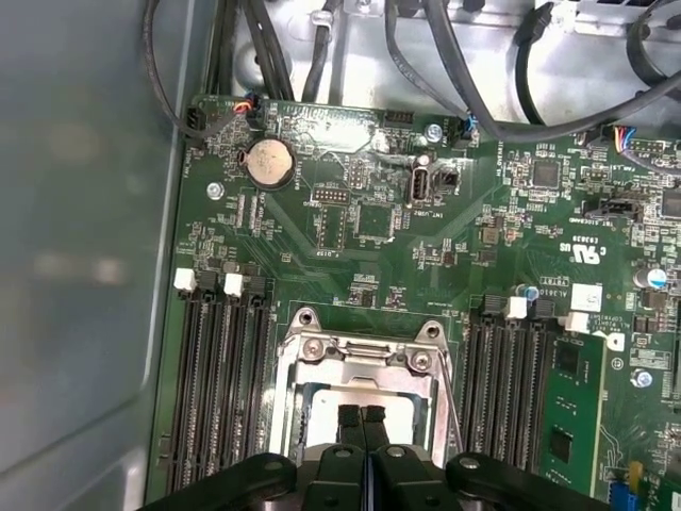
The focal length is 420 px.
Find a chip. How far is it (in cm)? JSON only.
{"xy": [547, 170], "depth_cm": 18.6}
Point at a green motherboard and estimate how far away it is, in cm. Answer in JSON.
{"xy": [388, 223], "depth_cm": 18.7}
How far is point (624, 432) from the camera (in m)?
0.182
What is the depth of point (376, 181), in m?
0.188
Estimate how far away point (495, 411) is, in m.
0.181
